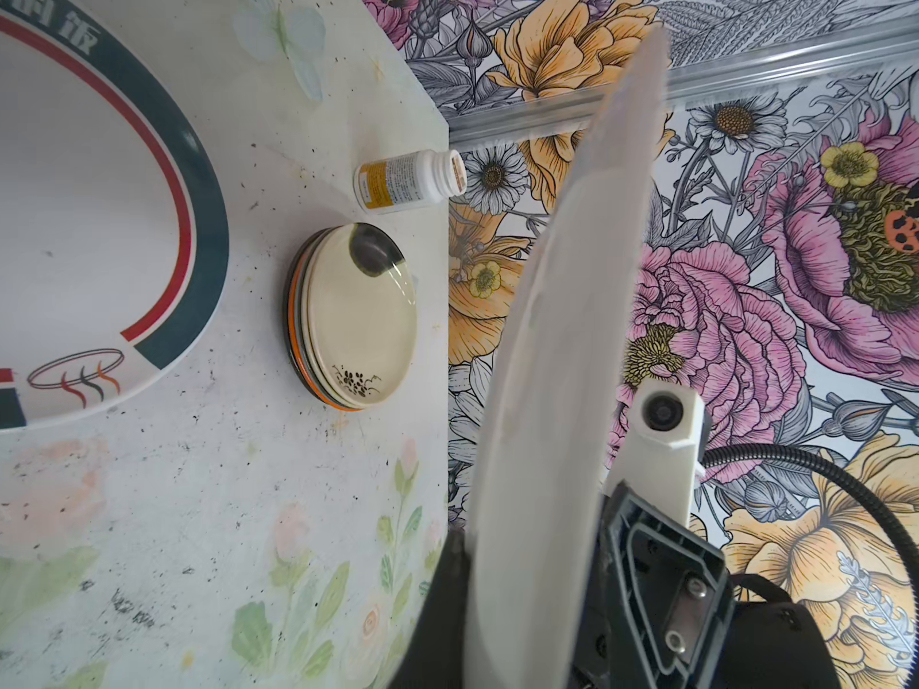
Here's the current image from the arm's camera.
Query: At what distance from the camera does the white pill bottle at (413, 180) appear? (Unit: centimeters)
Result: Its depth is about 37.2 centimeters.
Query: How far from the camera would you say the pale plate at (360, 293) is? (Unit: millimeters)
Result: Close to 363 millimeters.
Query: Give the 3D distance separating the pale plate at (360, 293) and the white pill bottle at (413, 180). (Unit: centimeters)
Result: Around 11.3 centimeters, point to point.
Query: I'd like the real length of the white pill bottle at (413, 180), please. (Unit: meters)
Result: Roughly 0.114 meters.
